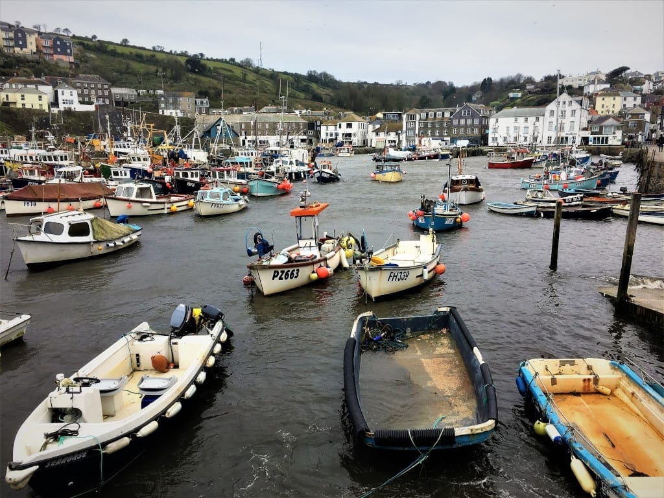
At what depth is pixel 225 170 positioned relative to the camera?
47.5m

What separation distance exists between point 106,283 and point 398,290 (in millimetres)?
11920

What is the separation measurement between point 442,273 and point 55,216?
1784cm

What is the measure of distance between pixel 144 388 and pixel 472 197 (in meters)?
33.5

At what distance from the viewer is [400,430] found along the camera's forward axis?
25.6ft

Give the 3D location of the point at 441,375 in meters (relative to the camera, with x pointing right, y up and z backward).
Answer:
(2.46, -2.86, -10.53)

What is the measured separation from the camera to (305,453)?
8781mm

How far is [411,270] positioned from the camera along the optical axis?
54.9ft

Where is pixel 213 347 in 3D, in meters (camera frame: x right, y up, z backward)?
(-2.84, -2.34, -11.13)

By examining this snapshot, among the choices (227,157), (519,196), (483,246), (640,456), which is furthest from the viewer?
(227,157)

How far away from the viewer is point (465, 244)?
83.0ft

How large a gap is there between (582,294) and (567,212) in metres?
17.1

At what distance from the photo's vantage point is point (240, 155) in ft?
216

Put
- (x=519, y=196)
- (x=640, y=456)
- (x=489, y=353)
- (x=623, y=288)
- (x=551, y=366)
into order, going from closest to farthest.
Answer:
(x=640, y=456)
(x=551, y=366)
(x=489, y=353)
(x=623, y=288)
(x=519, y=196)

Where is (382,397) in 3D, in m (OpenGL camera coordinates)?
(1.08, -3.16, -9.91)

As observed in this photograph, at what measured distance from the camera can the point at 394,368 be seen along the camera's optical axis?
10977 millimetres

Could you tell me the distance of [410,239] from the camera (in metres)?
26.9

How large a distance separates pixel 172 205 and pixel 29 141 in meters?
58.6

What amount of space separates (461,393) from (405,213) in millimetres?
26584

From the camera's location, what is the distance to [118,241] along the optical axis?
76.9 feet

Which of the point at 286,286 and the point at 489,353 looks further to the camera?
the point at 286,286

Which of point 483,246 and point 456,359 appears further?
point 483,246

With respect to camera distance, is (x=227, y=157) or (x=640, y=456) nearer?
(x=640, y=456)
